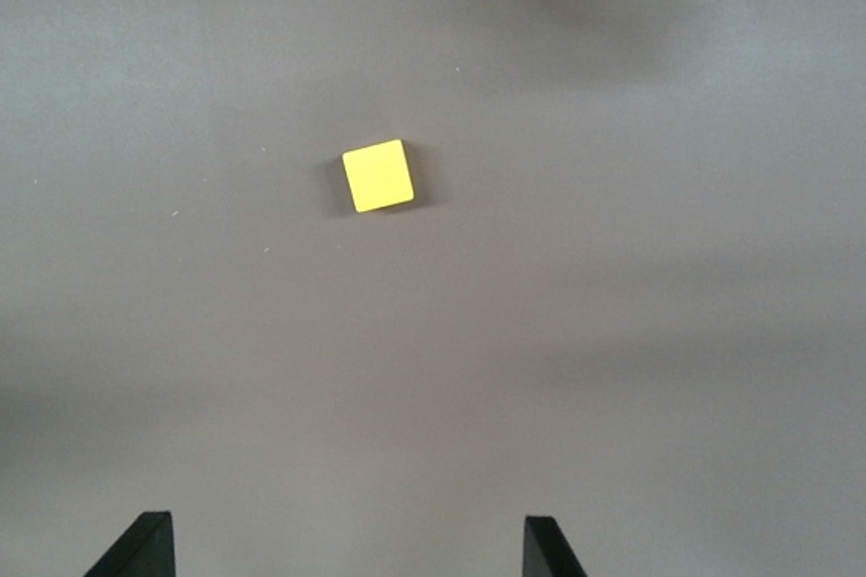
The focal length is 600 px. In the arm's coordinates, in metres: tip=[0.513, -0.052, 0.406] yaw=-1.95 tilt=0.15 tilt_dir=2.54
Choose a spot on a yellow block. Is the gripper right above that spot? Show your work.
Yellow block: pixel (378, 173)
Going straight down, the gripper lands at: (392, 263)
Gap right in the picture ~ -0.010 m
Gap up in the picture ~ 0.083 m
Picture right, in the arm's axes = (cos(yaw), sin(yaw)) = (cos(-1.95), sin(-1.95)) = (-0.370, -0.929)
Picture up, in the arm's axes = (-sin(yaw), cos(yaw)) = (0.929, -0.370)
Move = gap right * picture right + gap up * picture up = -0.010 * (-0.370, -0.929) + 0.083 * (0.929, -0.370) = (0.081, -0.021) m
Target = tip + move = (0.513, -0.052) + (0.081, -0.021) = (0.594, -0.073) m
Length of the move = sqrt(0.081**2 + (-0.021)**2) = 0.084 m
Lined up (within 0.02 m)? 0.084 >= 0.02, so no
